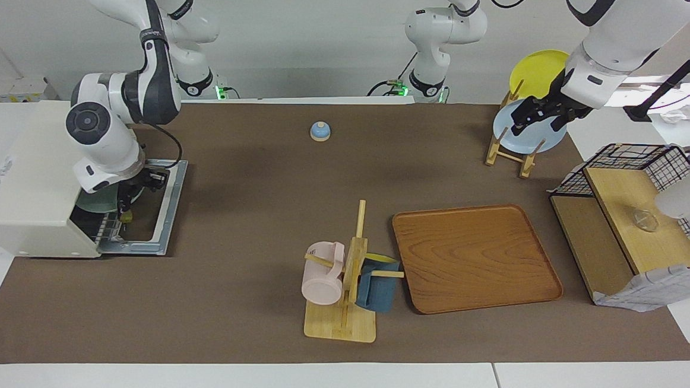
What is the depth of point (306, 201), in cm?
102.1
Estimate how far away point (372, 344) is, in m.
0.805
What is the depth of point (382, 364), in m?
0.780
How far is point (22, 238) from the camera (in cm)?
78.9
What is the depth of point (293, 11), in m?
1.626
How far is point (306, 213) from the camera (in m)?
0.999
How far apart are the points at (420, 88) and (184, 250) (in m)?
0.951
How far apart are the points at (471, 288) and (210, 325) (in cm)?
62.0
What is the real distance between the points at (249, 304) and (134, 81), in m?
0.541
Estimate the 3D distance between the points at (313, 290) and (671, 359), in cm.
82.4
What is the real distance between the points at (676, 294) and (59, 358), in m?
1.321
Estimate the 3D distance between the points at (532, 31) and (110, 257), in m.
2.008
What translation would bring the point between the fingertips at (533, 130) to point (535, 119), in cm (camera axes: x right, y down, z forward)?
-3.6, -1.3, -6.5
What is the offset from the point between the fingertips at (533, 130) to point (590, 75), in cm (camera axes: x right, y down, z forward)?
-3.1, -6.1, -19.6
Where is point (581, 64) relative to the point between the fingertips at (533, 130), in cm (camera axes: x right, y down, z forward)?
-3.9, -8.1, -18.8
